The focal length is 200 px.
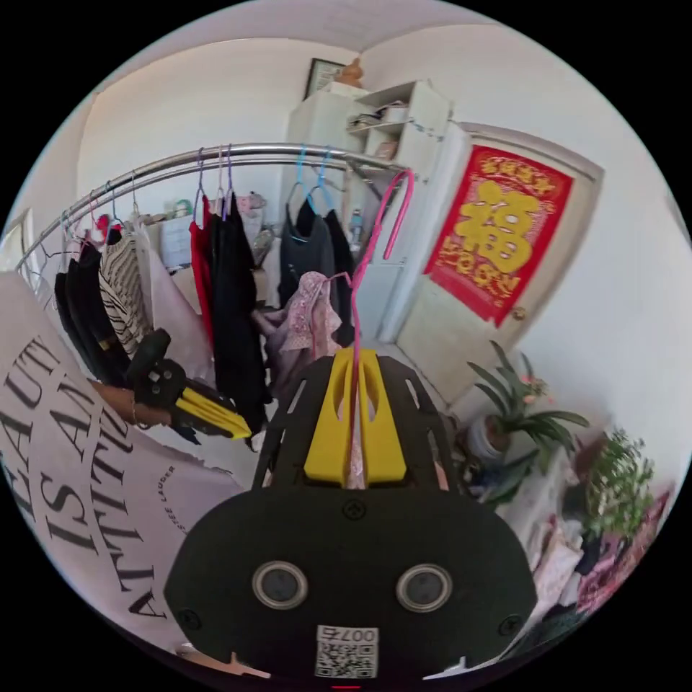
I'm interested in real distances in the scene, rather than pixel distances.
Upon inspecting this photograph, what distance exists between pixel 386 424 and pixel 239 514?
58 millimetres

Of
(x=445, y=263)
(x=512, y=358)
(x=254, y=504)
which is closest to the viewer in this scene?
(x=254, y=504)

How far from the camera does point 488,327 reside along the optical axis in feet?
2.864

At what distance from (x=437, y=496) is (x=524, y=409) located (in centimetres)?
90.9

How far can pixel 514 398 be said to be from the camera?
0.652m

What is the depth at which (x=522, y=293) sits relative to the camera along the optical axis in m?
0.678

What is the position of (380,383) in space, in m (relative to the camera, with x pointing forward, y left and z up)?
(0.089, -0.015, -0.014)

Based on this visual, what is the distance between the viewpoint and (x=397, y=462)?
61 millimetres

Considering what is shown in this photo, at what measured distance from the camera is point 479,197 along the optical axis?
0.694 meters

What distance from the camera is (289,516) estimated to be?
42 mm

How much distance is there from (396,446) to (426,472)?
0.54 inches

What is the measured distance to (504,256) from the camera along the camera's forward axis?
70.8cm

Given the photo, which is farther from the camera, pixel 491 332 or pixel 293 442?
pixel 491 332

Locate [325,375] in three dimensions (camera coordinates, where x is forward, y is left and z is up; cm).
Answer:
(9.4, 1.0, -1.1)

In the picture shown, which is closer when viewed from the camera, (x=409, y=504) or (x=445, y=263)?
(x=409, y=504)

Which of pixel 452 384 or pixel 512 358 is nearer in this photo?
pixel 512 358

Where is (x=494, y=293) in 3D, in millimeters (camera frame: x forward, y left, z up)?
(806, -712, 288)

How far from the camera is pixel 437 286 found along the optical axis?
1.105m

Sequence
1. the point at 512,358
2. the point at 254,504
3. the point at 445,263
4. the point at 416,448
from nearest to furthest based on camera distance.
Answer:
the point at 254,504 → the point at 416,448 → the point at 512,358 → the point at 445,263

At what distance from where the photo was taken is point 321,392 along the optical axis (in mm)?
86

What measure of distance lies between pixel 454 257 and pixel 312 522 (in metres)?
1.223

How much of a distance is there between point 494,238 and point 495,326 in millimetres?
429

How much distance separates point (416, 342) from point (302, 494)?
4.576 feet
